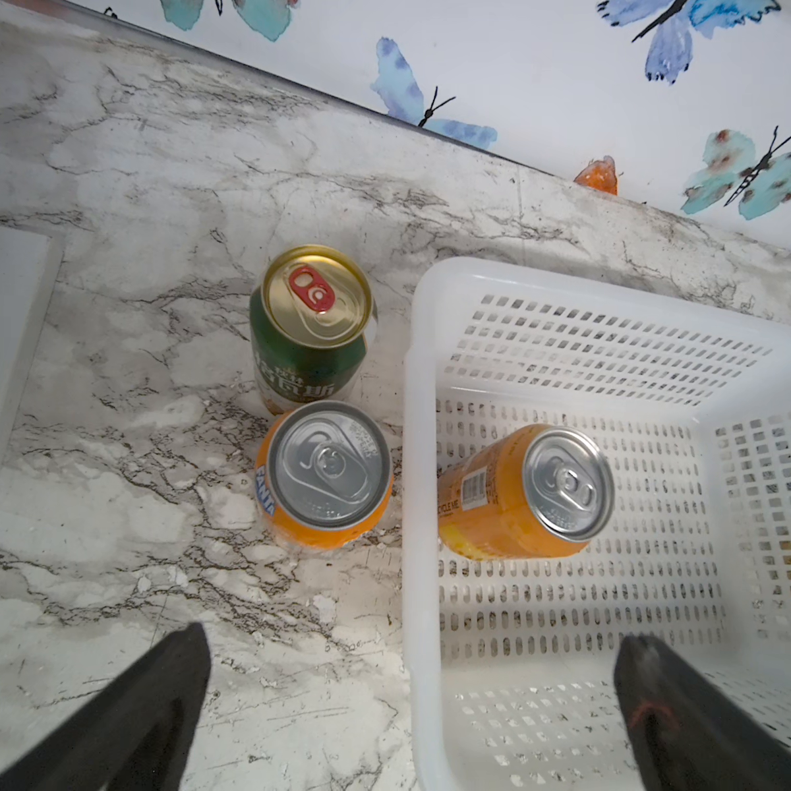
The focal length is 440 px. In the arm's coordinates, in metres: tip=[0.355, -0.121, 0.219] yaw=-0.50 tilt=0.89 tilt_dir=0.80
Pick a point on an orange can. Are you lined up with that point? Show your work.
Orange can: pixel (525, 501)
Going straight down, the gripper lands at: (309, 613)
Gap right in the picture ≈ 0.084 m
Gap up in the picture ≈ 0.049 m
Picture right, in the arm's axes = (cos(yaw), sin(yaw)) = (cos(-0.50), sin(-0.50)) = (0.878, -0.479)
Picture up, in the arm's axes = (-sin(yaw), cos(yaw)) = (0.479, 0.878)
Move = gap right · picture right + gap up · picture up = 0.084 · (0.878, -0.479) + 0.049 · (0.479, 0.878) = (0.097, 0.003) m
New position = tip + move = (0.355, -0.121) + (0.097, 0.003) = (0.452, -0.118) m
Distance to move = √(0.097² + 0.003²) = 0.097 m
Lined up (within 0.02 m)? 0.097 ≥ 0.02, so no
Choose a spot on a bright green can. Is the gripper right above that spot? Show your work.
Bright green can: pixel (314, 314)
Going straight down, the gripper lands at: (309, 613)
Gap right in the picture ≈ -0.021 m
Gap up in the picture ≈ 0.128 m
Picture right, in the arm's axes = (cos(yaw), sin(yaw)) = (cos(-0.50), sin(-0.50)) = (0.878, -0.479)
Picture up, in the arm's axes = (-sin(yaw), cos(yaw)) = (0.479, 0.878)
Move = gap right · picture right + gap up · picture up = -0.021 · (0.878, -0.479) + 0.128 · (0.479, 0.878) = (0.043, 0.122) m
New position = tip + move = (0.355, -0.121) + (0.043, 0.122) = (0.398, 0.001) m
Distance to move = √(0.043² + 0.122²) = 0.129 m
Lined up (within 0.02 m)? 0.129 ≥ 0.02, so no
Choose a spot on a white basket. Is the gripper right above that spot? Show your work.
White basket: pixel (710, 397)
Going straight down, the gripper lands at: (309, 613)
Gap right in the picture ≈ 0.323 m
Gap up in the picture ≈ 0.158 m
Picture right, in the arm's axes = (cos(yaw), sin(yaw)) = (cos(-0.50), sin(-0.50)) = (0.878, -0.479)
Picture up, in the arm's axes = (-sin(yaw), cos(yaw)) = (0.479, 0.878)
Move = gap right · picture right + gap up · picture up = 0.323 · (0.878, -0.479) + 0.158 · (0.479, 0.878) = (0.359, -0.016) m
New position = tip + move = (0.355, -0.121) + (0.359, -0.016) = (0.714, -0.137) m
Distance to move = √(0.359² + (-0.016)²) = 0.359 m
Lined up (within 0.02 m)? 0.359 ≥ 0.02, so no
